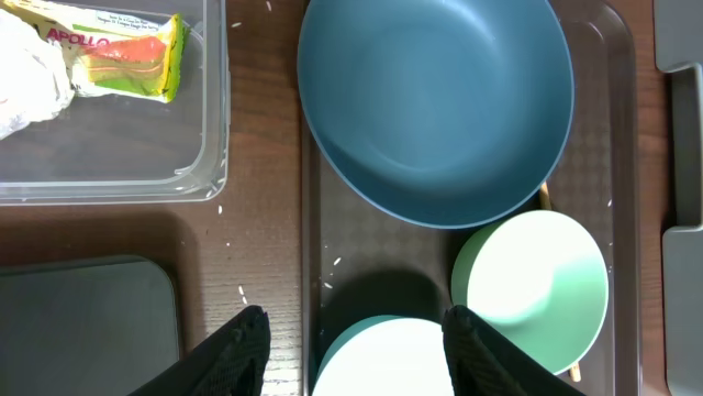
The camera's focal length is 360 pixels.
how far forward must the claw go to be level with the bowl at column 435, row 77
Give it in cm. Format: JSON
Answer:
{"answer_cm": 22.9}
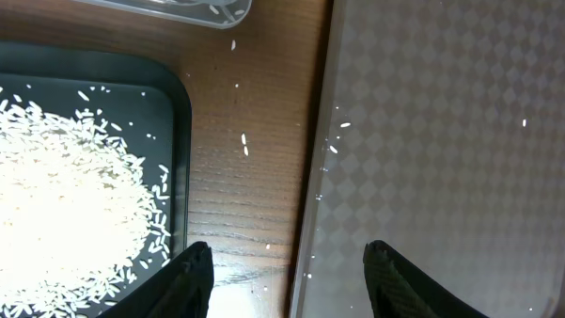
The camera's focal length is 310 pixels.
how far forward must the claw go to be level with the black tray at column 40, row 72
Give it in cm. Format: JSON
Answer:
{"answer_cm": 9.0}
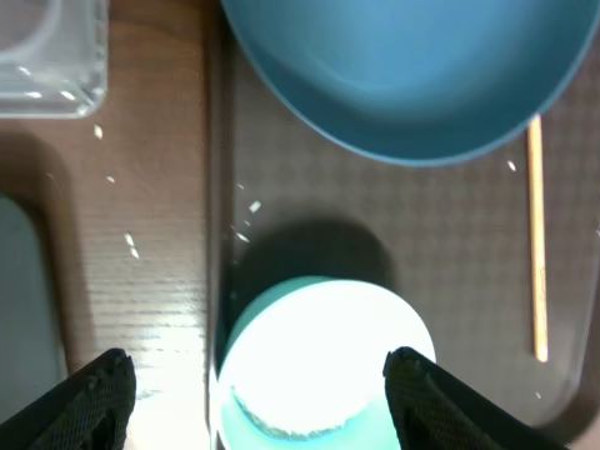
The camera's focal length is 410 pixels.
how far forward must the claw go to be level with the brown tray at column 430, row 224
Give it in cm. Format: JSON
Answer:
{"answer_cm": 16.2}
